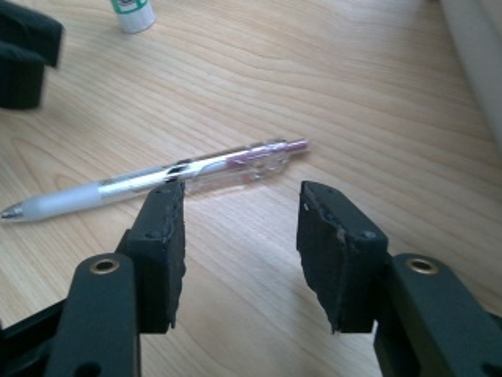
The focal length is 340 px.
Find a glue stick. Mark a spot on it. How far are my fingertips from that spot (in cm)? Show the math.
Where the fingertips would meet: pixel (241, 208), depth ≈ 11.2 cm
Glue stick: pixel (132, 16), depth ≈ 22.8 cm
Forward = object depth - fingertip depth = 22.8 - 11.2 = 11.6 cm
Right of the fingertips ≈ -6.4 cm
Down from the fingertips ≈ -12.2 cm
Distance = √(forward² + right² + down²) = √(11.6² + (-6.4)² + (-12.2)²) = 18.0 cm
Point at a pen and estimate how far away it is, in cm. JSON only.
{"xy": [243, 164], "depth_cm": 15.6}
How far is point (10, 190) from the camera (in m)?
0.178
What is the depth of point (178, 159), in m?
0.167
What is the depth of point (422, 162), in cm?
14.1
